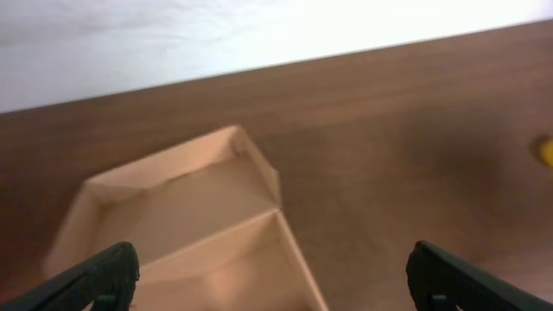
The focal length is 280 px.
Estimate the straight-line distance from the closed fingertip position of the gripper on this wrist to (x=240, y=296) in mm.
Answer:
261

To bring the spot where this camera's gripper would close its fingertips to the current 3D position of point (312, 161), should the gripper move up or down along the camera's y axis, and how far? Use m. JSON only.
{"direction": "up", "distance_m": 0.026}

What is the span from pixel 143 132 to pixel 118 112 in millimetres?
69

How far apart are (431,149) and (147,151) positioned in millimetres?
423

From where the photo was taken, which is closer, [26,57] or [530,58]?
[26,57]

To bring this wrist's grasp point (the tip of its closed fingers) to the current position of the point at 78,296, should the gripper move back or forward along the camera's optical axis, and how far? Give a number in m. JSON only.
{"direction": "back", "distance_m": 0.028}

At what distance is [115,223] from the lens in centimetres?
36.4

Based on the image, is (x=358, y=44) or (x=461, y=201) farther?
(x=358, y=44)

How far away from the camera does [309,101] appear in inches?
18.19

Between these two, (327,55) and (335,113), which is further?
(327,55)

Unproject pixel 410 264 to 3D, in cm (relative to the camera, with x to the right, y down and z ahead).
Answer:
(4.5, 3.6, 9.4)

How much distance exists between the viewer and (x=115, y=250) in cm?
8.4

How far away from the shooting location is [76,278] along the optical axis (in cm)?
6.7

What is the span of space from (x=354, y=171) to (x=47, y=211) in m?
0.43

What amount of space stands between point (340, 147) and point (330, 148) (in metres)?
0.01

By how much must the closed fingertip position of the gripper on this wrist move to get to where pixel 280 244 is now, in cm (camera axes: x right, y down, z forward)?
(0.4, 7.4, 25.1)

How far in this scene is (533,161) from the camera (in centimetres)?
38.6

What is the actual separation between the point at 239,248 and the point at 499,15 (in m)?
0.61

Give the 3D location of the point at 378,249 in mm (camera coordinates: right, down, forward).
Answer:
(121, 112, 338)

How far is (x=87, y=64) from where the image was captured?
44.1 centimetres

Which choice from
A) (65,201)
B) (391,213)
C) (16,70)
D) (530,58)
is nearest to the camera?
(391,213)

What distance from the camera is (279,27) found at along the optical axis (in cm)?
45.0

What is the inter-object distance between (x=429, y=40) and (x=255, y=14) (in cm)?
33.5

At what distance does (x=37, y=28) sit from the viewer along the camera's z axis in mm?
382

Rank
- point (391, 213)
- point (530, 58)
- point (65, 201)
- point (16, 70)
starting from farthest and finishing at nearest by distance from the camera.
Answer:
1. point (530, 58)
2. point (16, 70)
3. point (65, 201)
4. point (391, 213)

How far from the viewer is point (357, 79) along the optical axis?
48.1 centimetres

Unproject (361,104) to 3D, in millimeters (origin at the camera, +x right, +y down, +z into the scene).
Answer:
(135, -83, 453)
